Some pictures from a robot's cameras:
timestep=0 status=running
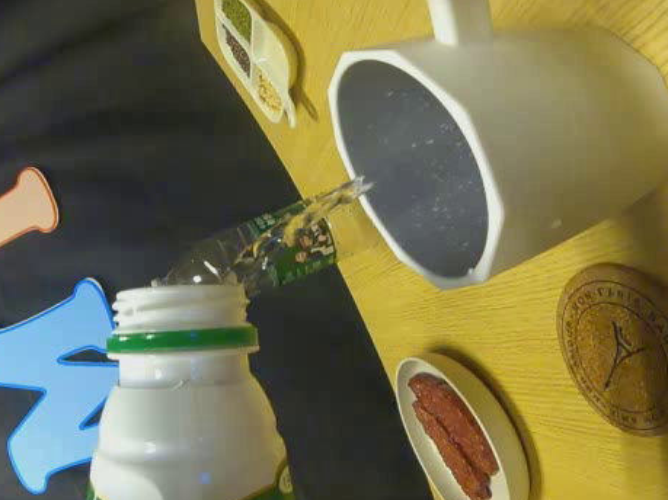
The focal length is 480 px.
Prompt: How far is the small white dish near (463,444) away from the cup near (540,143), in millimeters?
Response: 303 mm

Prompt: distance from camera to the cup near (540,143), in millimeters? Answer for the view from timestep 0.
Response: 91 mm

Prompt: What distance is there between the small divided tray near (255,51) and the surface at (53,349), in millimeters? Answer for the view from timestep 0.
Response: 641 mm

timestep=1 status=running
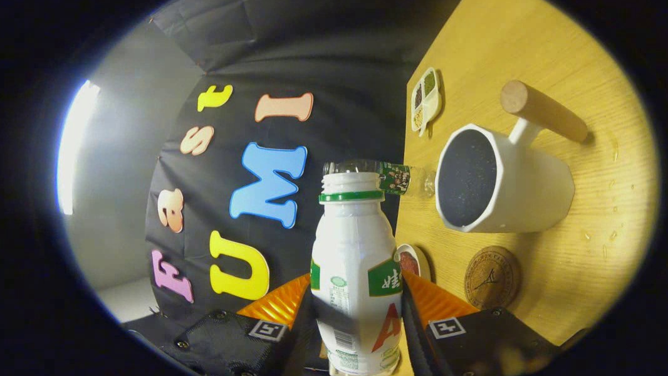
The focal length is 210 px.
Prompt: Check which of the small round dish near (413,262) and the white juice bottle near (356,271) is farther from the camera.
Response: the small round dish

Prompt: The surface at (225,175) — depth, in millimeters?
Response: 824 mm

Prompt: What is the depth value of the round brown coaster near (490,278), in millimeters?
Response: 136 mm

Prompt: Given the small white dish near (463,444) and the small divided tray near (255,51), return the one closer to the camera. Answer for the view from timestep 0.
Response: the small white dish

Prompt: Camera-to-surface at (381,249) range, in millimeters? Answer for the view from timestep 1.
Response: 99 mm

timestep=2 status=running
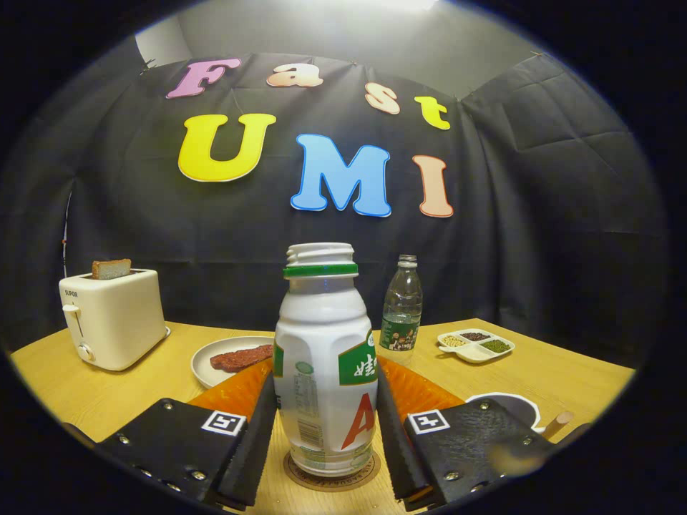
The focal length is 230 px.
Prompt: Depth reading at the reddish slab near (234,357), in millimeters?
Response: 273 mm

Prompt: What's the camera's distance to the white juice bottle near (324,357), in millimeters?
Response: 91 mm

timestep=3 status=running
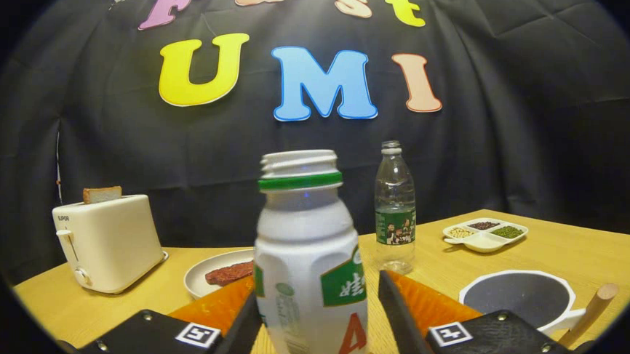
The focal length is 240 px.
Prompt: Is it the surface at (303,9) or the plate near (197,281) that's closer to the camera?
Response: the plate near (197,281)

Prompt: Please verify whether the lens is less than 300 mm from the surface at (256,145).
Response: no

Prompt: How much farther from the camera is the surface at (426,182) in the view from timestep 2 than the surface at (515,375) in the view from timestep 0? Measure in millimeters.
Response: 550 mm

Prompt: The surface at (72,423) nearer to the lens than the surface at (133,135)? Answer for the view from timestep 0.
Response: yes

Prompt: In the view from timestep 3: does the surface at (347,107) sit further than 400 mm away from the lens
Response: yes

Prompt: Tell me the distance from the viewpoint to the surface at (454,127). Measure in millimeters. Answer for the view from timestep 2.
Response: 899 mm

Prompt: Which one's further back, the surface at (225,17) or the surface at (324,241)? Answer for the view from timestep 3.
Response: the surface at (225,17)

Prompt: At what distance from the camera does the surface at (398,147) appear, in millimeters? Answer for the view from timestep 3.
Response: 316 mm

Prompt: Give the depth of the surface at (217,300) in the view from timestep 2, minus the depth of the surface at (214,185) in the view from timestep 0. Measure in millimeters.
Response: -207 mm

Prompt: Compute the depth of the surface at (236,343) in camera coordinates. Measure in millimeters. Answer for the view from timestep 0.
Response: 100 mm

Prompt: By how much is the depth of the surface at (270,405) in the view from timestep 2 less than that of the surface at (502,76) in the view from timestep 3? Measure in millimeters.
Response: 582 mm

